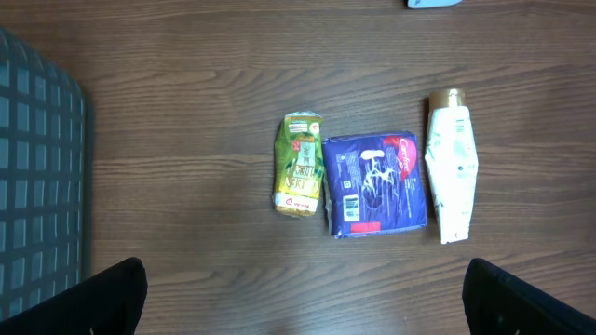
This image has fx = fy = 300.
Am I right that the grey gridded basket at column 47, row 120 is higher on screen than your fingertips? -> yes
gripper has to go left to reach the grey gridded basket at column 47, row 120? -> yes
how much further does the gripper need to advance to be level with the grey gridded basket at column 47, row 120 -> about 24.6 cm
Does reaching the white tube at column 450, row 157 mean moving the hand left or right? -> right
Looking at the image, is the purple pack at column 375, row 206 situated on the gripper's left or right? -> right
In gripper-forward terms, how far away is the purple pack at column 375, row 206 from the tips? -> about 24.7 cm
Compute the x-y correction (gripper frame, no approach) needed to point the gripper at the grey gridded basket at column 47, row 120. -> 27.6 cm left, 2.5 cm down
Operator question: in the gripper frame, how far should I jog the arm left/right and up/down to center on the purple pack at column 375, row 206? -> 9.6 cm right, 13.6 cm down
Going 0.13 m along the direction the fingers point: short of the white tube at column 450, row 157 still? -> yes
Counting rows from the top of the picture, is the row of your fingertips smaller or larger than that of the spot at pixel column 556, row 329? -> smaller
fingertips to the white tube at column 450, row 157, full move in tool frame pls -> 20.8 cm right, 9.6 cm down, 30.7 cm forward
